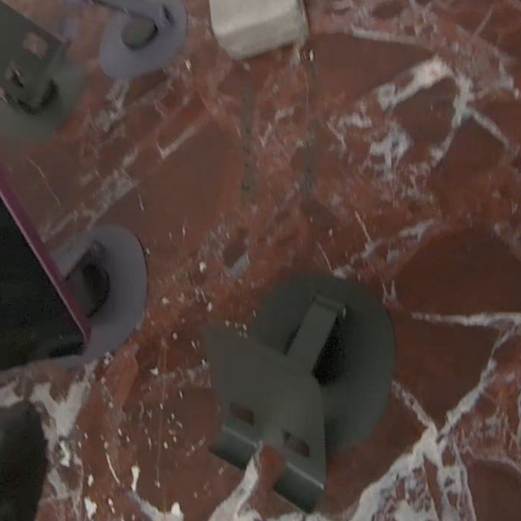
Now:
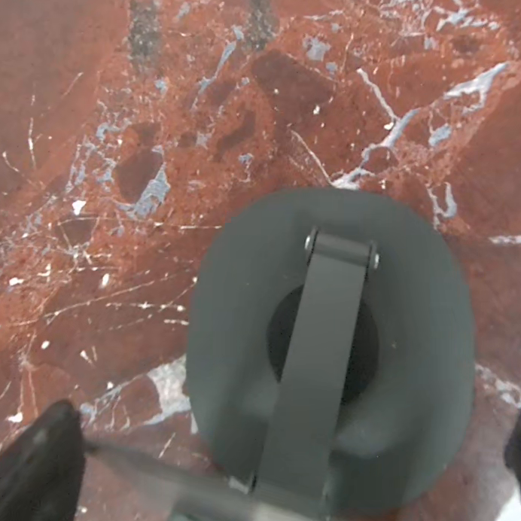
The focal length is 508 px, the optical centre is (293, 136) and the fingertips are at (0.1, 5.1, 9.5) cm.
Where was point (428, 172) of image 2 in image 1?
[384, 274]
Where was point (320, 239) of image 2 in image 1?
[317, 296]
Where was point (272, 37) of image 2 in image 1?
[313, 190]
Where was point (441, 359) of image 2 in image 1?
[374, 374]
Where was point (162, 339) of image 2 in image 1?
[233, 342]
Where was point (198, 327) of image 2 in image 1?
[252, 338]
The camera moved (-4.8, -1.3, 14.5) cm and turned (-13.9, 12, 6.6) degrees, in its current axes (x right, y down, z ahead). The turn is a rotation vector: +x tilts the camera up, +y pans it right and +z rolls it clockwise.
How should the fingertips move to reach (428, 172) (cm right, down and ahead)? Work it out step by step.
Match in image 1: (384, 274)
Lens distortion: small
Corrected for the turn = (384, 274) rotated by (13.9, -12, -6.6) degrees = (283, 141)
Disparity in x = 283 − 428 = -145 px
Pixels from centre = 283 − 293 = -10 px
Depth = (focal length × move right − pixels from centre × move ahead) / disparity = (508 × (-4.8) − (-10) × 14.5) / (-145) = (-2438.4 − (-145)) / (-145) = -2293.4 / (-145) = 15.8 cm
Right of the camera = (x − centre x) × depth / focal length = (428 − 293) × 15.8 / 508 = 4.2 cm
Down from the camera = (y − centre y) × depth / focal length = (172 − 136) × 15.8 / 508 = 1.1 cm
From the fingertips = (right, down, depth) − fingertips = (4.2, 1.1, 15.8) − (0.1, 5.1, 9.5) = (4.1, -4.0, 6.3) cm
Between the fingers? no
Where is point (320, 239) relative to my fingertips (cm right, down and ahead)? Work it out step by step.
Match in image 1: (317, 296)
Lens distortion: small
Corrected for the turn = (317, 296) rotated by (13.9, -12, -6.6) degrees = (222, 171)
Disparity in x = 222 − 320 = -98 px
Pixels from centre = 222 − 293 = -71 px
Depth = (focal length × move right − pixels from centre × move ahead) / disparity = (508 × (-4.8) − (-71) × 14.5) / (-98) = (-2438.4 − (-1029.5)) / (-98) = -1408.9 / (-98) = 14.4 cm
Right of the camera ≈ 0.8 cm
Down from the camera ≈ 2.7 cm
From the fingertips = (right, down, depth) − fingertips = (0.8, 2.7, 14.4) − (0.1, 5.1, 9.5) = (0.7, -2.4, 4.9) cm
Between the fingers? no
